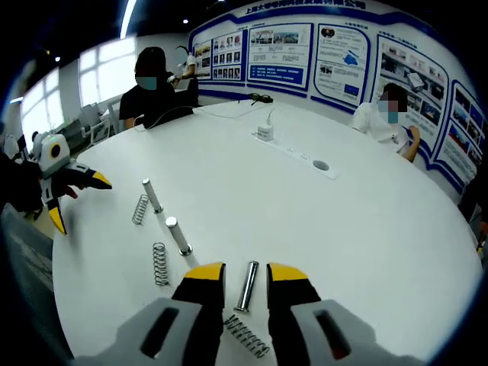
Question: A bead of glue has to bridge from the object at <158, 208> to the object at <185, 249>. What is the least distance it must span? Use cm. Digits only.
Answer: 7.5

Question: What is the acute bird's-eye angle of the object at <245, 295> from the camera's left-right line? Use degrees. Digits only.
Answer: 76

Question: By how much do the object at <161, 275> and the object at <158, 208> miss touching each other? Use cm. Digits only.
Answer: 5.4

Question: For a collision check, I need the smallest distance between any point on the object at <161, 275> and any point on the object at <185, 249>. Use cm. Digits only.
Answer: 1.9

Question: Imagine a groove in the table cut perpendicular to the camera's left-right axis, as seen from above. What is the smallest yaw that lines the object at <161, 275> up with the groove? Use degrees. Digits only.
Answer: 21

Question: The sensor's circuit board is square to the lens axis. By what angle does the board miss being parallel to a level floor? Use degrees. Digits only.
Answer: 51

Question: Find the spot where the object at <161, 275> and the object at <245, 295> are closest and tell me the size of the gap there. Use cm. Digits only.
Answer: 7.6

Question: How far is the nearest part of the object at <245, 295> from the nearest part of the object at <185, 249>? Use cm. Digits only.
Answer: 6.7

